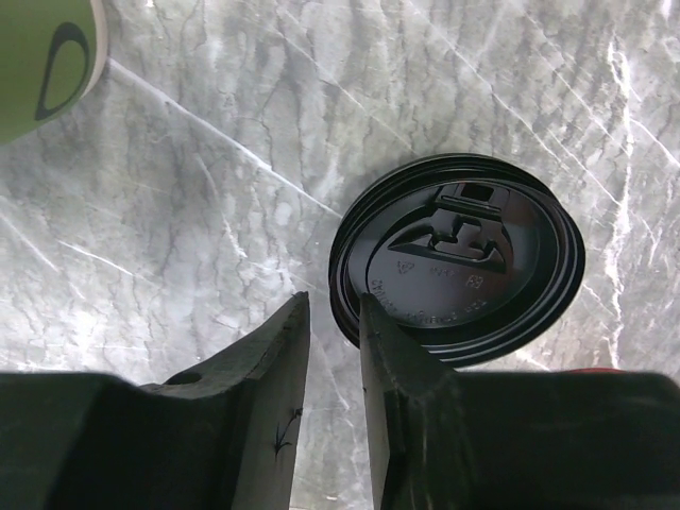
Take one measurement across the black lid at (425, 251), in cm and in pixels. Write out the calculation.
True span ≈ 9.9 cm
Endpoints: (338, 233), (578, 284)
Span in pixels = √((578 − 338)² + (284 − 233)²) = 245 px
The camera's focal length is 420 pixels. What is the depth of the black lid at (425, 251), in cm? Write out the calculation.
Depth = focal length × true span ÷ span in pixels = 420 × 9.9 ÷ 245 = 17.0 cm
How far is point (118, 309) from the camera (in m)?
0.189
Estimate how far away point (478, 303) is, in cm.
17.6
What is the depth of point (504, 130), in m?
0.159
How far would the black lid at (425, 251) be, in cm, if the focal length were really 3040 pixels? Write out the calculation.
Depth = focal length × true span ÷ span in pixels = 3040 × 9.9 ÷ 245 = 122.8 cm
